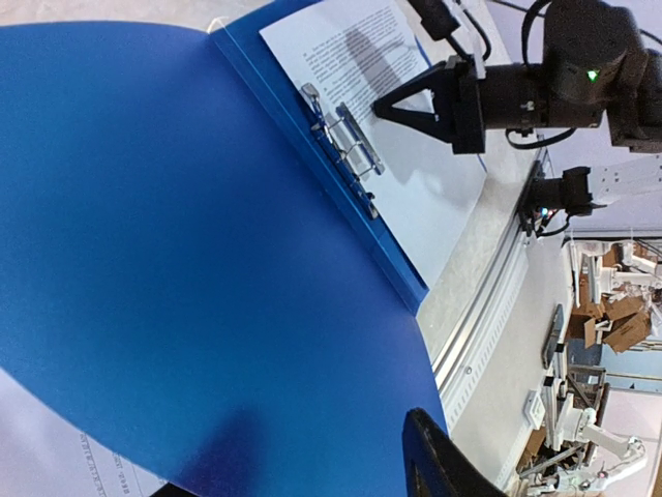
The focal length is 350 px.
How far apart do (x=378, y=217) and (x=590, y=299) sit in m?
1.39

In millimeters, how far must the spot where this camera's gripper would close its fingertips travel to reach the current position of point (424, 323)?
295

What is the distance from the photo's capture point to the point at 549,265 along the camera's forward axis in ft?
2.32

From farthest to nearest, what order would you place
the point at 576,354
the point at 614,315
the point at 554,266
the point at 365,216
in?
1. the point at 576,354
2. the point at 614,315
3. the point at 554,266
4. the point at 365,216

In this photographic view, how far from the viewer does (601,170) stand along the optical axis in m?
0.46

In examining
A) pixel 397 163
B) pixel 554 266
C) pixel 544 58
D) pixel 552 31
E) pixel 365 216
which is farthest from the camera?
pixel 554 266

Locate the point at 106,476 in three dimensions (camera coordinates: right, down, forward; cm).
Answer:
(-14.2, 14.9, 16.0)

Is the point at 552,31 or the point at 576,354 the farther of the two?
the point at 576,354

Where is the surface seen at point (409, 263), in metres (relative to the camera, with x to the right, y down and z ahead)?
(0.080, 0.020, 0.344)

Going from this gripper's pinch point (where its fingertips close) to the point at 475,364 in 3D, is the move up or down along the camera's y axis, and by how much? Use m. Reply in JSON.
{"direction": "down", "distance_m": 0.118}

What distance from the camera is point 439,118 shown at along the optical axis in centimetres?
27.4

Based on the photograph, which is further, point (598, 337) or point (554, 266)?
point (598, 337)

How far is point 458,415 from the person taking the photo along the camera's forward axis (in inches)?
16.62

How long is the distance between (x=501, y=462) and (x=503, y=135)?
63.5 cm

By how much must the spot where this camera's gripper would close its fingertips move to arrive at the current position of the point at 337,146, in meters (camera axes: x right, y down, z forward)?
(0.007, -0.131, 0.186)

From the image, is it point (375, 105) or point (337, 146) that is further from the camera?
point (375, 105)

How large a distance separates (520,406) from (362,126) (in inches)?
25.87

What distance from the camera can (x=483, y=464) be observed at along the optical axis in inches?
19.85

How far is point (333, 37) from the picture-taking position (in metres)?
0.28

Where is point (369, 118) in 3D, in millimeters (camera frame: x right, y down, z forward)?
(38, -115, 310)

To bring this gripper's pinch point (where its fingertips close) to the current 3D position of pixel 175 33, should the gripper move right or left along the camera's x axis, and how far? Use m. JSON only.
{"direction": "left", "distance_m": 0.103}

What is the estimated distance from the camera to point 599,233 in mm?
730

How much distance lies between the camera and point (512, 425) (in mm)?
586

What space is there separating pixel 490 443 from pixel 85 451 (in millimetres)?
614

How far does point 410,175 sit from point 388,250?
8.2cm

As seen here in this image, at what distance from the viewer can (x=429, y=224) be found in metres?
0.37

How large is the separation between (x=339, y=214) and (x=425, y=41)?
0.28 m
